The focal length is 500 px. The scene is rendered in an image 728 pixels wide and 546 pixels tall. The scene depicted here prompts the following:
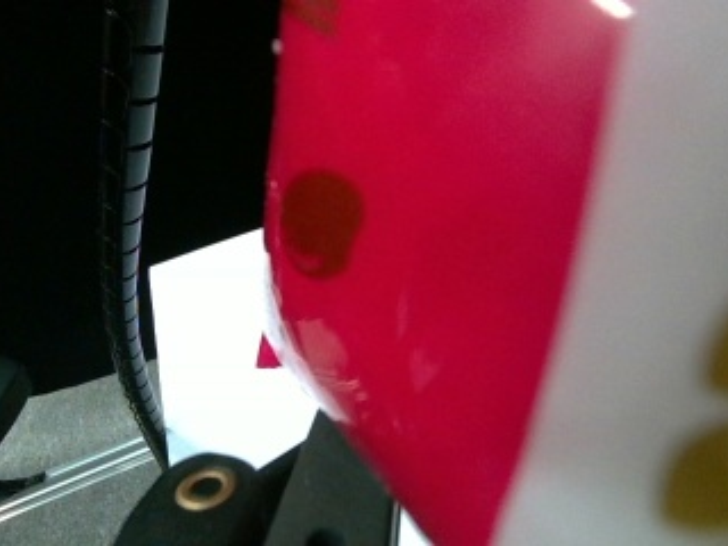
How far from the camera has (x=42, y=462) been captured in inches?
46.75

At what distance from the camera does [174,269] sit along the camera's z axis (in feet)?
1.284

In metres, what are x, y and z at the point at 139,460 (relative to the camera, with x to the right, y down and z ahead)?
(-0.514, 0.431, 1.135)

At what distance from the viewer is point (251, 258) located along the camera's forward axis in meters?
0.384

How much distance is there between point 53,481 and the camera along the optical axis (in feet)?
3.683

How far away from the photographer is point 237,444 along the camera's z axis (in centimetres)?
22.9

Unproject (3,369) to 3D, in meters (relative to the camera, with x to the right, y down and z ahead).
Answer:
(-0.206, 0.055, 0.282)

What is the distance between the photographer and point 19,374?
286 mm

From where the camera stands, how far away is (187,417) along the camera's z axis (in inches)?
9.85

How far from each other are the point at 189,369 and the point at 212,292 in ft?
0.267

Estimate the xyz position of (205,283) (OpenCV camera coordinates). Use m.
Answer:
(-0.116, 0.007, 0.364)

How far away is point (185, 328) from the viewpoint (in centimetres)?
31.9

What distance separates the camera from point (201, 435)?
237mm
